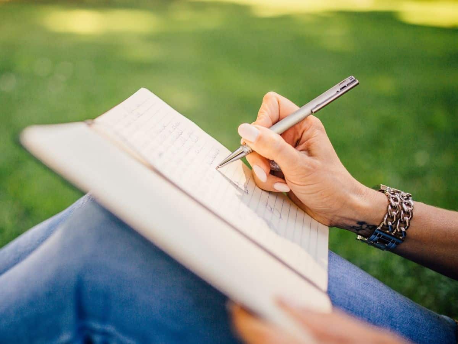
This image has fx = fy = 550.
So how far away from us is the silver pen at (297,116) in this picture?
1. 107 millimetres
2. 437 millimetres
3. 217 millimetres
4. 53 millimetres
2.
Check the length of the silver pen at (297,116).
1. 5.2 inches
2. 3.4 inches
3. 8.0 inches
1.
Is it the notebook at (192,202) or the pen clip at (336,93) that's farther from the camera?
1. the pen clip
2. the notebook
1.
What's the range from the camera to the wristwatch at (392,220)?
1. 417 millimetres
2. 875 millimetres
1.
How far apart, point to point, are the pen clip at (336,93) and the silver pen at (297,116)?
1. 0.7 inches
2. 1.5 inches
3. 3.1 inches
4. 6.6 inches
2.
